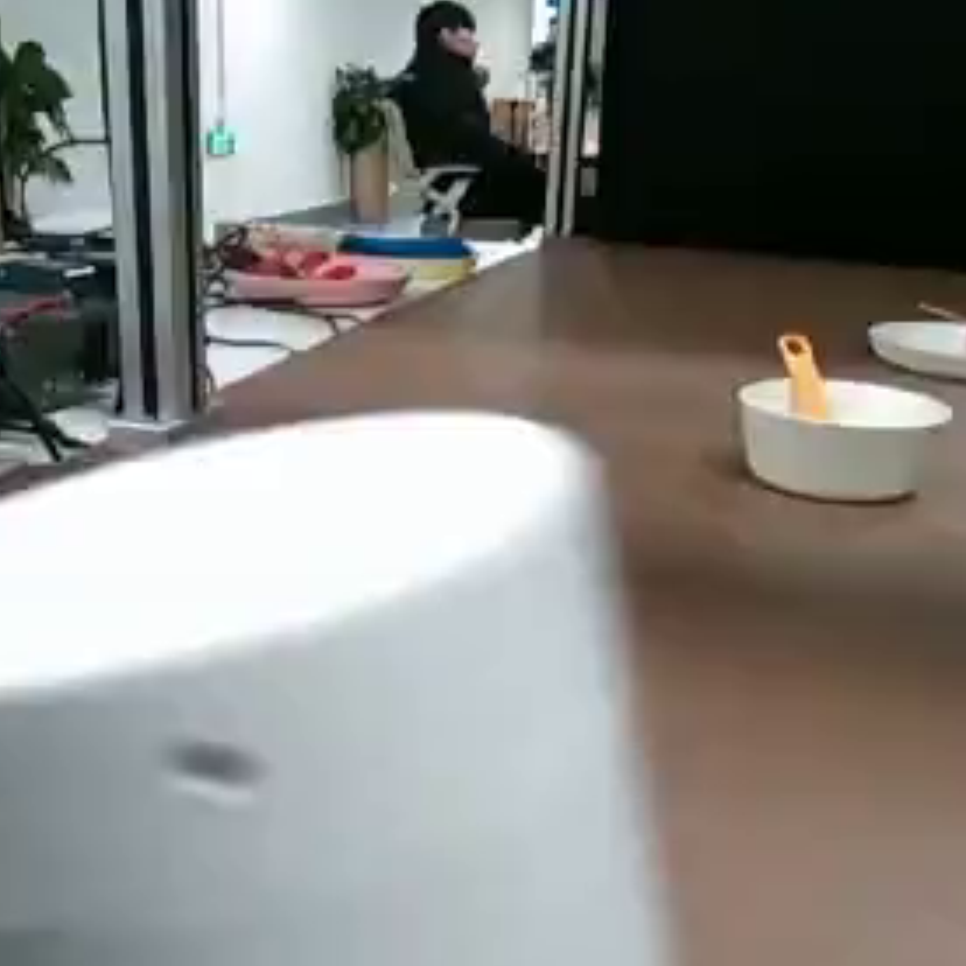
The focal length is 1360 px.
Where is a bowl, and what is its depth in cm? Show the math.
Position in the image: (852, 456)
Opposite edges: (745, 437), (927, 445)
Apparent size = √((927 - 745)² + (445 - 437)²) = 182 px
Real size ≈ 9.9 cm
Distance = focal length · real size / apparent size = 1360 · 9.9 / 182 = 74.0 cm
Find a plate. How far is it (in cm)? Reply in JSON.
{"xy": [922, 344], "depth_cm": 113.8}
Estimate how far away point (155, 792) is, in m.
0.091
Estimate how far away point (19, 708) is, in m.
0.090
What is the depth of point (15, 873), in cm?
9.4
